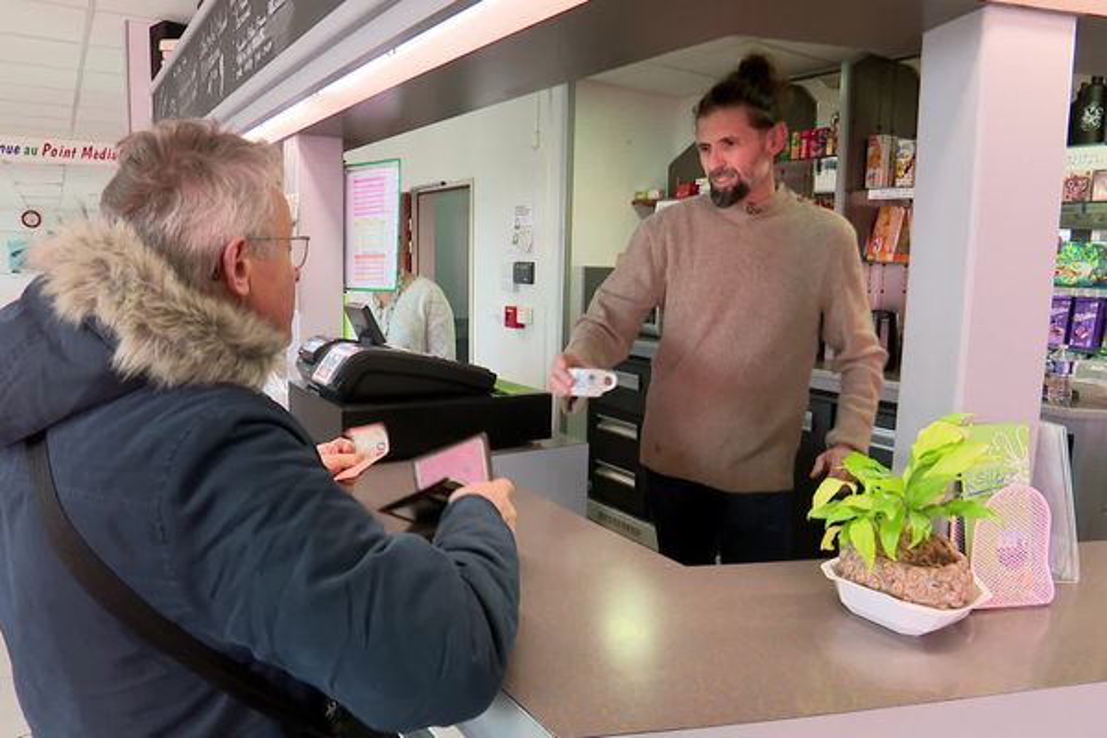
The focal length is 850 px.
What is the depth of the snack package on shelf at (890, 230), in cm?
376.8
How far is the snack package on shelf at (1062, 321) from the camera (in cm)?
326.6
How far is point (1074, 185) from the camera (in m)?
3.19
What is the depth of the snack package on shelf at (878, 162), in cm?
365.6
